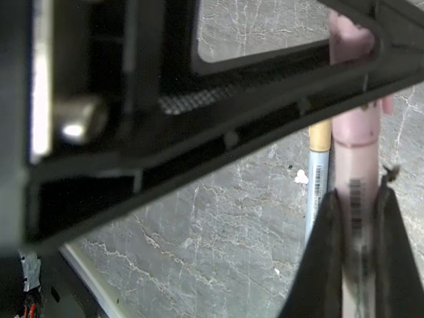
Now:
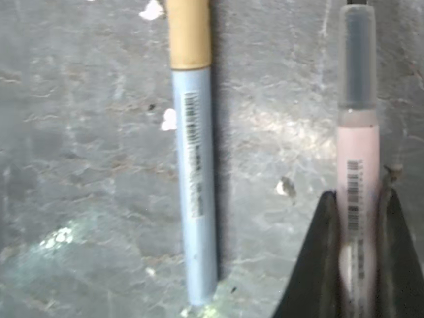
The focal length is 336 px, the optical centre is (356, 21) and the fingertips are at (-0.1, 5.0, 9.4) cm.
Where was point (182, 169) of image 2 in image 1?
[309, 210]
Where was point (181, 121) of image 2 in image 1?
[312, 181]
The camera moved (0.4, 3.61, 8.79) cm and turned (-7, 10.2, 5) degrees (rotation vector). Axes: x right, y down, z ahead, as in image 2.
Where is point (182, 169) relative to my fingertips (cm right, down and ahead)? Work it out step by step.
In image 1: (309, 210)
Lens distortion: small
Corrected for the turn = (309, 210) rotated by (7, -10.2, -5) degrees = (265, 171)
Parallax in x = 265 − 182 = 83 px
Pixels from centre = 265 − 356 = -91 px
Depth = (focal length × move right − pixels from centre × move ahead) / parallax = (336 × 0.4 − (-91) × 8.79) / 83 = (134.4 − (-799.89)) / 83 = 934.29 / 83 = 11.3 cm
Right of the camera ≈ -5.9 cm
Down from the camera ≈ 4.7 cm
From the fingertips = (right, down, depth) − fingertips = (-5.9, 4.7, 11.3) − (-0.1, 5.0, 9.4) = (-5.8, -0.3, 1.9) cm
Between the fingers? no
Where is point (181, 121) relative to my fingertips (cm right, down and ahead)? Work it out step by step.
In image 1: (312, 181)
Lens distortion: small
Corrected for the turn = (312, 181) rotated by (7, -10.2, -5) degrees = (265, 143)
Parallax in x = 265 − 181 = 84 px
Pixels from centre = 265 − 356 = -91 px
Depth = (focal length × move right − pixels from centre × move ahead) / parallax = (336 × 0.4 − (-91) × 8.79) / 84 = (134.4 − (-799.89)) / 84 = 934.29 / 84 = 11.1 cm
Right of the camera ≈ -5.8 cm
Down from the camera ≈ 3.1 cm
From the fingertips = (right, down, depth) − fingertips = (-5.8, 3.1, 11.1) − (-0.1, 5.0, 9.4) = (-5.7, -1.9, 1.7) cm
Between the fingers? no
